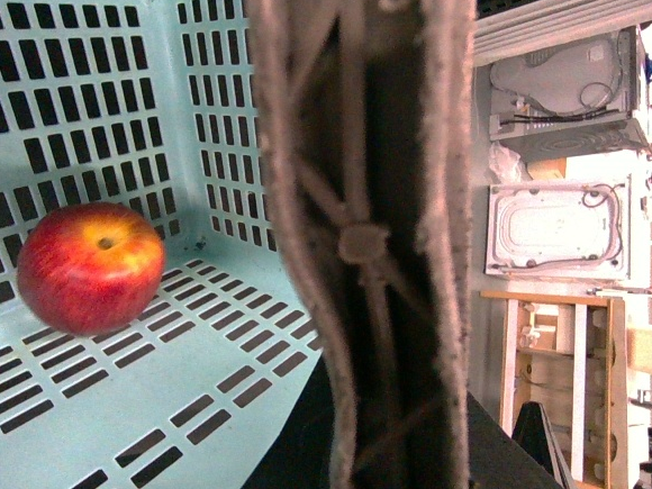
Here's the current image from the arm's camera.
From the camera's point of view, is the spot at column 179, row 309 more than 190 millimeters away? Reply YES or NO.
YES

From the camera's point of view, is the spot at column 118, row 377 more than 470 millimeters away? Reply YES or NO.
NO

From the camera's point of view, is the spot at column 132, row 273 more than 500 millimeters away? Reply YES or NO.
NO

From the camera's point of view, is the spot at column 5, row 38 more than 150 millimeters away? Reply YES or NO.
YES

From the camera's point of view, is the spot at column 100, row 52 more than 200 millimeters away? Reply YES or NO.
YES

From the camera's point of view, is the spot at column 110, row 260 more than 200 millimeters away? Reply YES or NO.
YES

